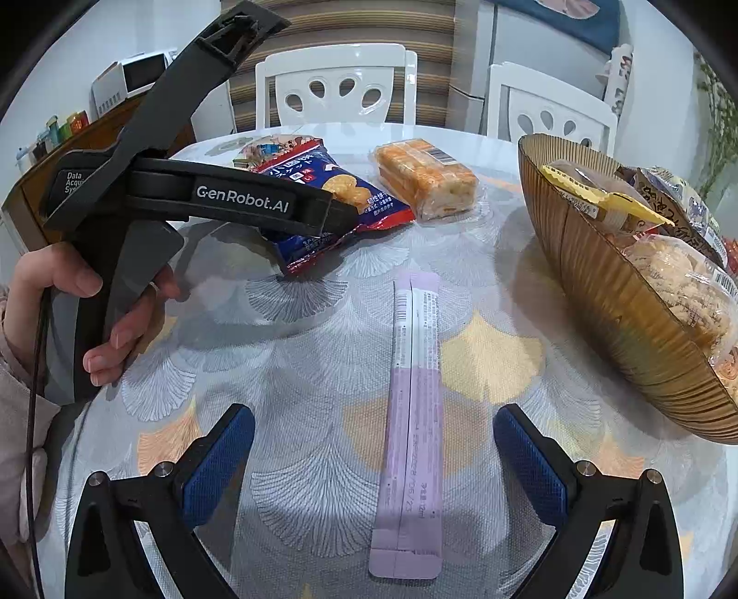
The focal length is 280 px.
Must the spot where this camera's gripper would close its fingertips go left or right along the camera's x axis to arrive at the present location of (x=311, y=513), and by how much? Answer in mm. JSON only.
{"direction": "left", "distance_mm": 22}

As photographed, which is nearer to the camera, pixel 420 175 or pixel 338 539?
pixel 338 539

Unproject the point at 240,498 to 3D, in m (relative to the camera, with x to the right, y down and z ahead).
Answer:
(-0.049, 0.065, 0.085)

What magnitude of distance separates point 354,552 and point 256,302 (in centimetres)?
12.4

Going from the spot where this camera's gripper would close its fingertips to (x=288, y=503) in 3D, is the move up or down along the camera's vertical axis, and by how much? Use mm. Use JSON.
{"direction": "down", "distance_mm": 28}

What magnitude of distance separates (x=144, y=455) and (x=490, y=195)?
0.972 ft

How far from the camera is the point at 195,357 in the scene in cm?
12.1

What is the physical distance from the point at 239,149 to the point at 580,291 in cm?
47.4

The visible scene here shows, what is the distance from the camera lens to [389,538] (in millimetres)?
79

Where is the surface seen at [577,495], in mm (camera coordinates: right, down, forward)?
(55, 45, 50)

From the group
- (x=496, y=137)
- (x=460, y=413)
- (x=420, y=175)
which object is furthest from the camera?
(x=496, y=137)

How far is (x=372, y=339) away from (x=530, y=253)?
128 millimetres

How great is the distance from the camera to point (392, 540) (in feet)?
0.26

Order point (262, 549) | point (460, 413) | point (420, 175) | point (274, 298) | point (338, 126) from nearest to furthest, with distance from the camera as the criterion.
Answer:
point (262, 549) → point (460, 413) → point (274, 298) → point (420, 175) → point (338, 126)

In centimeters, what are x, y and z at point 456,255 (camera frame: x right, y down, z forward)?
(5.3, -4.3, 16.7)

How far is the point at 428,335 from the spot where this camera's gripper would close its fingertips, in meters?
0.04

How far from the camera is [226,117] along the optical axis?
4.038 ft

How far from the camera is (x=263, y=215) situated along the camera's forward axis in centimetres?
9.2

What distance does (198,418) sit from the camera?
0.10 meters

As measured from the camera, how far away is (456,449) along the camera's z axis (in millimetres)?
99

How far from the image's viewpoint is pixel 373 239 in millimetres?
174

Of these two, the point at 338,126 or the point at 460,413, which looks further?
the point at 338,126

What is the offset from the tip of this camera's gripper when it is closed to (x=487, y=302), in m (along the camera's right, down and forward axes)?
(0.061, -0.049, 0.014)

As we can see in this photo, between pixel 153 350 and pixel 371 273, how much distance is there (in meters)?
0.13

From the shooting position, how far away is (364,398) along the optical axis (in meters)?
0.11

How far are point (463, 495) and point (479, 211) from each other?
193mm

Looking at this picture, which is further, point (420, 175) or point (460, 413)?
point (420, 175)
